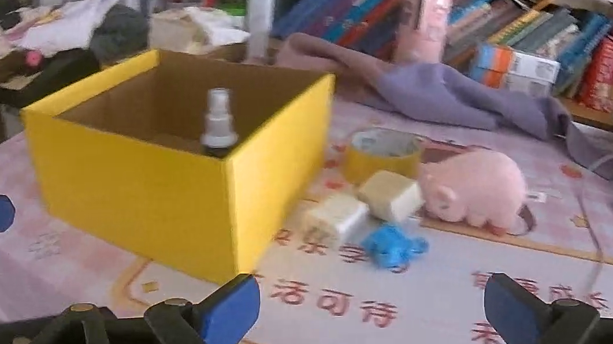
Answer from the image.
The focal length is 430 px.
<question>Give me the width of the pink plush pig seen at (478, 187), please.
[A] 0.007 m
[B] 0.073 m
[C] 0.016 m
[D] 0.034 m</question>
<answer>[B]</answer>
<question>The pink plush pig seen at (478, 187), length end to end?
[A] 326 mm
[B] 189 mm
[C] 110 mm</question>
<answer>[C]</answer>
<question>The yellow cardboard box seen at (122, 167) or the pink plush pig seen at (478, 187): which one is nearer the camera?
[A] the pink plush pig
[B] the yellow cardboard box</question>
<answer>[B]</answer>
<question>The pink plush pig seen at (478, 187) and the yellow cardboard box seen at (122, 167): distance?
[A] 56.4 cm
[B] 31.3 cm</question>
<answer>[B]</answer>
